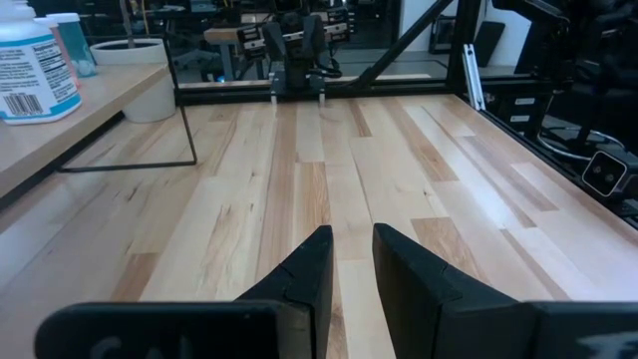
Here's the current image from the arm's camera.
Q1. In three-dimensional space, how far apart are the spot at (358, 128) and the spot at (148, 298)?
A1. about 43.1 cm

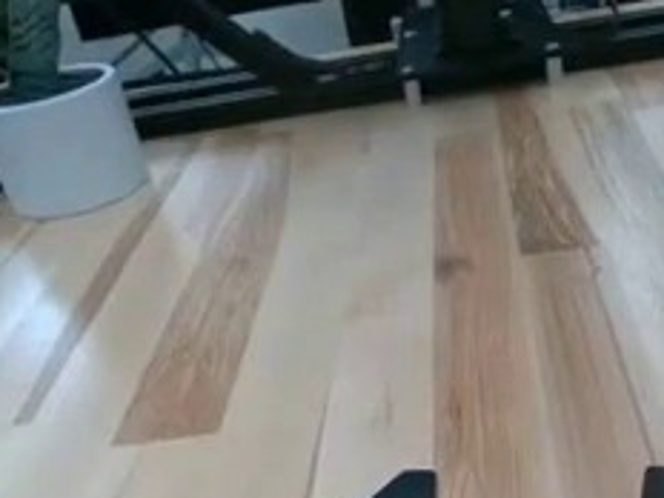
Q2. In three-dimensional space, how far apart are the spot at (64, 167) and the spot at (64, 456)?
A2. about 28.7 cm

